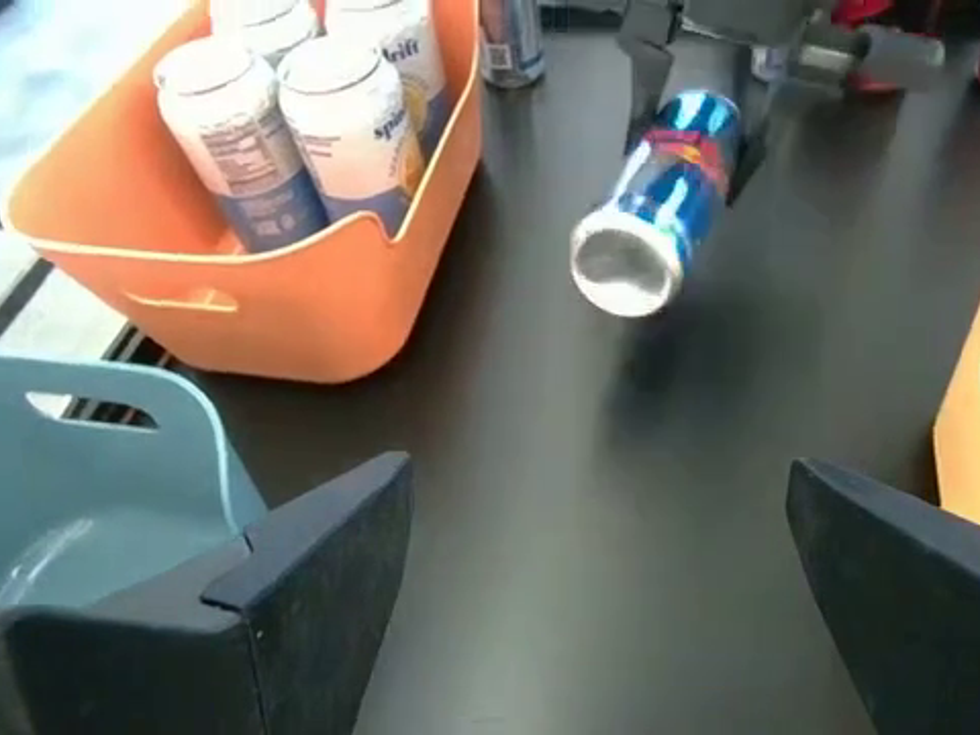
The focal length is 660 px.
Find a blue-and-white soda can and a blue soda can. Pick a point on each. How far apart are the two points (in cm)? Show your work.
Blue-and-white soda can: pixel (339, 99), depth ~ 33.6 cm
Blue soda can: pixel (633, 241), depth ~ 29.5 cm
Gap in the image plane ~ 16.6 cm
Depth gap = 33.6 - 29.5 = 4.1 cm
Straight-line distance = sqrt(gap in the image plane**2 + depth gap**2) = sqrt(16.6**2 + 4.1**2) = 17.1 cm
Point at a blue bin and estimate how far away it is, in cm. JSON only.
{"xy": [43, 507], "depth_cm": 31.8}
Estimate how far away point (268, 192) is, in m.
0.392
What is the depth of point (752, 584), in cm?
29.3
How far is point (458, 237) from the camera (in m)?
0.444
